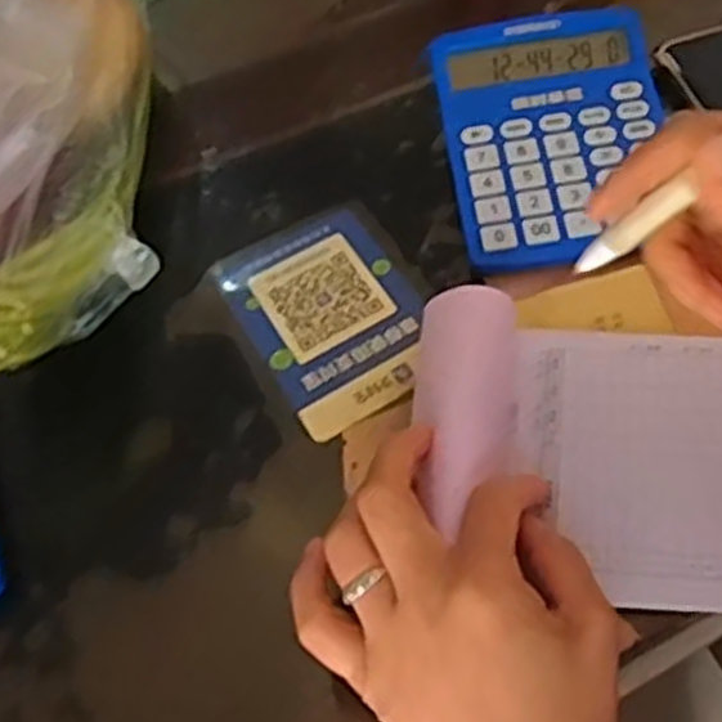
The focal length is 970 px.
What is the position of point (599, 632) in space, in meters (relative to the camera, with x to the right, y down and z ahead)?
(0.084, 0.094, 0.346)

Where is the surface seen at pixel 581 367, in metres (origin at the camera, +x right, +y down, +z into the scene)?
(0.101, 0.003, 0.437)

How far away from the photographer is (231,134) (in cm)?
58.1

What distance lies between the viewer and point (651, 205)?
0.320 metres

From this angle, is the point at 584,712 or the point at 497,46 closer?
the point at 584,712

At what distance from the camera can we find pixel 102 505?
0.455 meters

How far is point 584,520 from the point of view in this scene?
0.403 m

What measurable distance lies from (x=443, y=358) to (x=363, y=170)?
0.157 metres

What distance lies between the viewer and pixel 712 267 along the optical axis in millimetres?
343

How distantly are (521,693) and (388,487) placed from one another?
83 mm

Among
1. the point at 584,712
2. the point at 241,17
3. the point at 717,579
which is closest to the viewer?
the point at 584,712

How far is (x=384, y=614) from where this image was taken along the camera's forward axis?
358 mm

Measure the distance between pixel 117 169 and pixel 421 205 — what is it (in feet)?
0.510

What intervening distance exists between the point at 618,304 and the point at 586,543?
12.0cm

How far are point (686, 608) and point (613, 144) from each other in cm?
23.7

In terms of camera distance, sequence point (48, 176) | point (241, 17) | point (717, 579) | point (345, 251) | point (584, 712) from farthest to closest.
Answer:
1. point (241, 17)
2. point (345, 251)
3. point (48, 176)
4. point (717, 579)
5. point (584, 712)

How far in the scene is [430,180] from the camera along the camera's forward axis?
526 millimetres

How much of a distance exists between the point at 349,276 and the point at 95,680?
0.690ft

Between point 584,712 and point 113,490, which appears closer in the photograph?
point 584,712

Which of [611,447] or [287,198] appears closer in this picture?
[611,447]

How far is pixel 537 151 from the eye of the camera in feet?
1.626

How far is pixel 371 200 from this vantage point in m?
0.527

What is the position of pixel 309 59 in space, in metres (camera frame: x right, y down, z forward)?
(-0.033, -0.190, 0.602)
